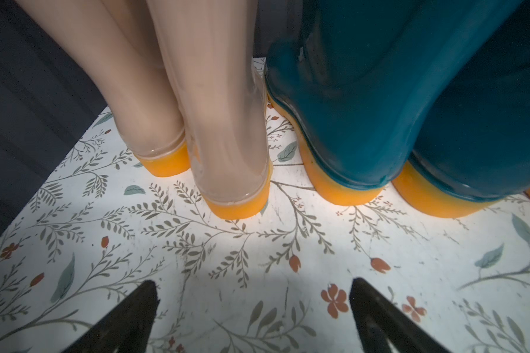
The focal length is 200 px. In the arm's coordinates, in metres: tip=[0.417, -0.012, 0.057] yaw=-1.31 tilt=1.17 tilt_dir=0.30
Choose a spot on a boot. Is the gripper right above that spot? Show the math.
Boot: pixel (103, 32)
Where the gripper would land: (258, 303)
Error right in the image ≈ -0.068 m
Error up in the image ≈ 0.095 m
Image right, in the arm's axes = (cos(yaw), sin(yaw)) = (cos(-1.31), sin(-1.31)) = (0.258, -0.966)
Image up, in the arm's axes = (-sin(yaw), cos(yaw)) = (0.966, 0.258)
Move = error right × image right + error up × image up = -0.068 × (0.258, -0.966) + 0.095 × (0.966, 0.258) = (0.074, 0.090) m
Goal = tip + move = (0.417, -0.012) + (0.074, 0.090) = (0.491, 0.078) m
Distance to move = √(0.074² + 0.090²) = 0.117 m
Lined up (within 0.02 m)? 0.117 ≥ 0.02, so no
